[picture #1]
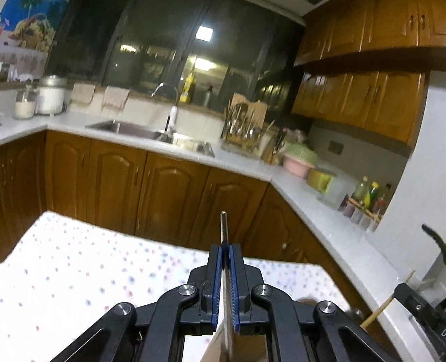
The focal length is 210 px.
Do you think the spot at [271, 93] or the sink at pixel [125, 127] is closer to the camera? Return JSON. {"value": "sink at pixel [125, 127]"}
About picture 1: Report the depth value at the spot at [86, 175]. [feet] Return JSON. {"value_ft": 3.4}
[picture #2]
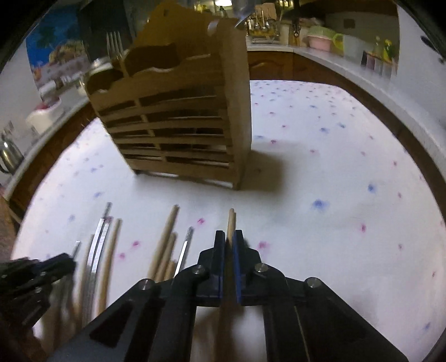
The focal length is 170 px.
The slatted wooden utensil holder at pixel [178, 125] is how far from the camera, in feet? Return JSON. {"value_ft": 0.4}
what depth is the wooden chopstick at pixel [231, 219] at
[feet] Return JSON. {"value_ft": 0.4}
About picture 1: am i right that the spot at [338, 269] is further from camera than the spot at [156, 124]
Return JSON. {"value": false}
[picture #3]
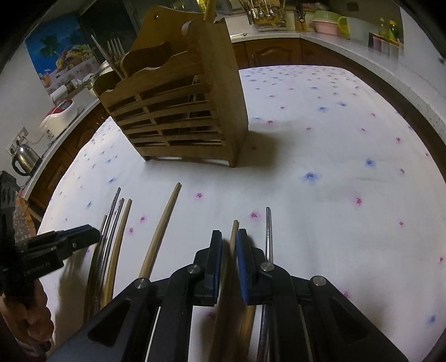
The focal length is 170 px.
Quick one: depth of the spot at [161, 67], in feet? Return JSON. {"value_ft": 0.3}
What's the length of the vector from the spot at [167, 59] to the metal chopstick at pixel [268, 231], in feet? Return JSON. {"value_ft": 0.6}
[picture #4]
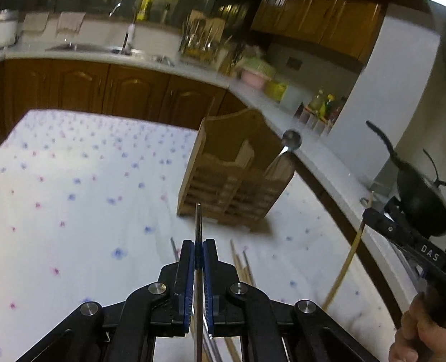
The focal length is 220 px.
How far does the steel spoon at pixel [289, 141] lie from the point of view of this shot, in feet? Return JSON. {"value_ft": 1.1}
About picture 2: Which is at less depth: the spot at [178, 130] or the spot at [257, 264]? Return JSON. {"value": "spot at [257, 264]"}
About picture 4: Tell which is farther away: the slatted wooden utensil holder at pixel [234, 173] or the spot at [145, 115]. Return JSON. {"value": "spot at [145, 115]"}
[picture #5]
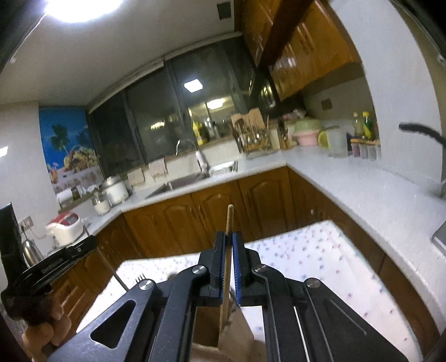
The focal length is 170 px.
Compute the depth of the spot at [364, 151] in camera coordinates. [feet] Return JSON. {"value_ft": 2.1}
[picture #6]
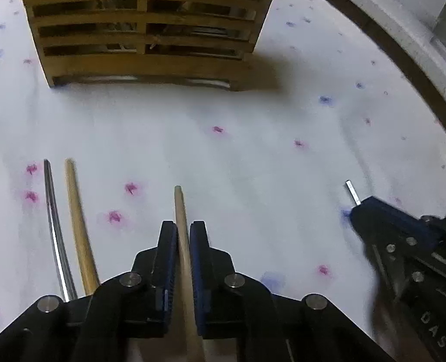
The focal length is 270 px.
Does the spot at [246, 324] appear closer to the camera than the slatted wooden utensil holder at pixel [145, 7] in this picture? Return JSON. {"value": true}
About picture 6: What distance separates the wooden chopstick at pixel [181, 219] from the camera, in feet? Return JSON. {"value_ft": 0.4}
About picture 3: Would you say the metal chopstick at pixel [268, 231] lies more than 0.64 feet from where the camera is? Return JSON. {"value": false}
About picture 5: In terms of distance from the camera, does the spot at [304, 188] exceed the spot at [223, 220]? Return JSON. {"value": false}
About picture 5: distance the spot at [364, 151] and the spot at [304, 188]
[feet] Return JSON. {"value_ft": 1.3}
